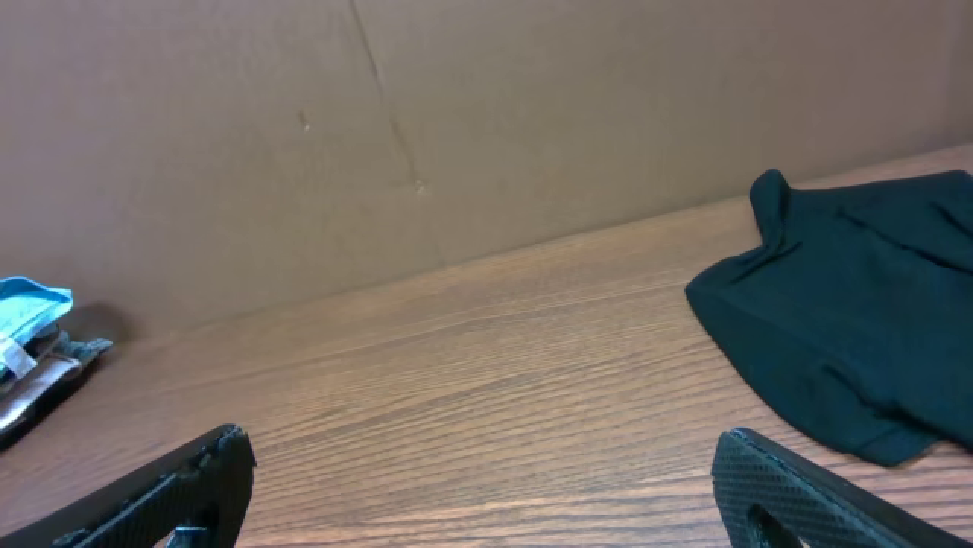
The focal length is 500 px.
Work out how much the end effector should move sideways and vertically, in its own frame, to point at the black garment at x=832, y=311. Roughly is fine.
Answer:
right 253 mm / down 102 mm
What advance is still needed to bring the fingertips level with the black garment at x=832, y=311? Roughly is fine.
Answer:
approx. 242 mm
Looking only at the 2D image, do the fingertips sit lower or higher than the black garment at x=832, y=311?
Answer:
lower
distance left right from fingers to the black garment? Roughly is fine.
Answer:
right 253 mm
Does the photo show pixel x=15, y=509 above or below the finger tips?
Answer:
below
